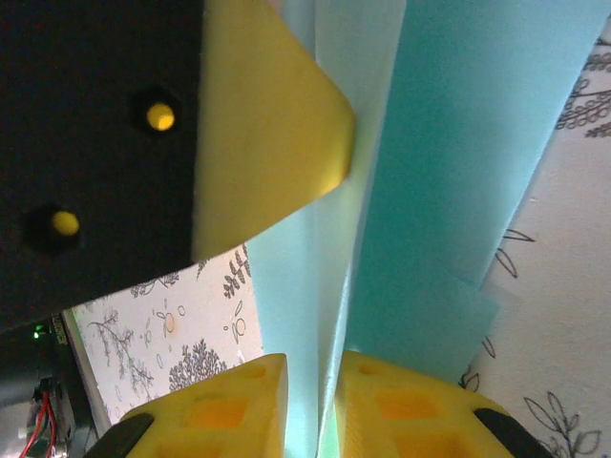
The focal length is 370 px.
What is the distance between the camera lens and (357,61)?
0.093 meters

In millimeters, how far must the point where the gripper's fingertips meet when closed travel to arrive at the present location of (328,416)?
13

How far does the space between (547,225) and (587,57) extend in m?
0.030

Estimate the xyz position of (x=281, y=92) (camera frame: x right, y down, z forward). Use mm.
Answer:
(-4, -18, 50)

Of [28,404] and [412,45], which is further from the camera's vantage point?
[28,404]

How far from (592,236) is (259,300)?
3.59 inches

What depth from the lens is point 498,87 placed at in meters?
0.072

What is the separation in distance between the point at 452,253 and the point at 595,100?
37mm

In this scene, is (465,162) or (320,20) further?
(320,20)

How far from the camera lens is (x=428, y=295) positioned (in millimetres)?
81

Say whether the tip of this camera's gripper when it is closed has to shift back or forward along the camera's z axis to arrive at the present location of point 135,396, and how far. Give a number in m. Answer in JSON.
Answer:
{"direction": "forward", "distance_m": 0.108}

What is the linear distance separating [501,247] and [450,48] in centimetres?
4.2

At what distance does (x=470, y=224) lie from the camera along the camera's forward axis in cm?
7.6

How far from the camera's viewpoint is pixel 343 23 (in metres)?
0.096

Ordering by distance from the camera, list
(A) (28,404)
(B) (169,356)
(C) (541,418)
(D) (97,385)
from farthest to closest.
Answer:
(A) (28,404)
(D) (97,385)
(B) (169,356)
(C) (541,418)

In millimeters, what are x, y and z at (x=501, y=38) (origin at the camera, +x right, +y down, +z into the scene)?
(37, -36, 71)

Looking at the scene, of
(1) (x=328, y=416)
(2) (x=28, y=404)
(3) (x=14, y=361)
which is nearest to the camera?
(1) (x=328, y=416)

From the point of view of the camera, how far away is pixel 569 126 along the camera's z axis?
67 mm

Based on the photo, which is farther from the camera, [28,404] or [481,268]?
[28,404]

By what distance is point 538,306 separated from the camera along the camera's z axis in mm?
69

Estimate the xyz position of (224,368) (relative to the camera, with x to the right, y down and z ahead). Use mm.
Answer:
(-32, 53, 141)

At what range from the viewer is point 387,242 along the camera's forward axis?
0.087 m

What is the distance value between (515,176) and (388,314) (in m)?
0.040

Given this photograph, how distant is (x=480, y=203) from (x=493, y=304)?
0.021m

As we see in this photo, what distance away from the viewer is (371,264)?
0.090 metres

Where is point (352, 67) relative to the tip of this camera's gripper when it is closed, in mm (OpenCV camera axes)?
(10, -76, 1)

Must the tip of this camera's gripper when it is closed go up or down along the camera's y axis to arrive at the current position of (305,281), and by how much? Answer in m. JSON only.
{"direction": "up", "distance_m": 0.021}
